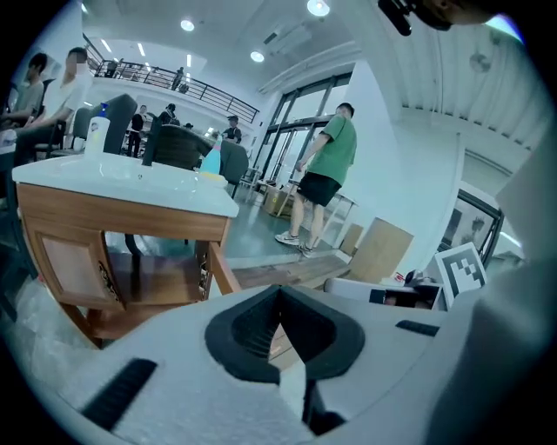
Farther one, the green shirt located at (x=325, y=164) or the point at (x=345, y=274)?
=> point at (x=345, y=274)
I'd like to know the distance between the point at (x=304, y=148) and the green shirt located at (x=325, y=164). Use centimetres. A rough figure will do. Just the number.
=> 274
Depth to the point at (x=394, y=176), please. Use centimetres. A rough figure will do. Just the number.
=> 153
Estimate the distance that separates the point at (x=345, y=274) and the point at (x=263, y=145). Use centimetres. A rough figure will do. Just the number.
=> 539
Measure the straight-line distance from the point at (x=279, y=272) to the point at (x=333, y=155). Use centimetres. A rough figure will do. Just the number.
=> 114
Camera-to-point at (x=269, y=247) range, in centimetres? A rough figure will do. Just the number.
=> 122
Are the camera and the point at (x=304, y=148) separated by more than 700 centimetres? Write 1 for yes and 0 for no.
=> 0
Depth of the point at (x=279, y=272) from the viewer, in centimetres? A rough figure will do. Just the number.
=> 106
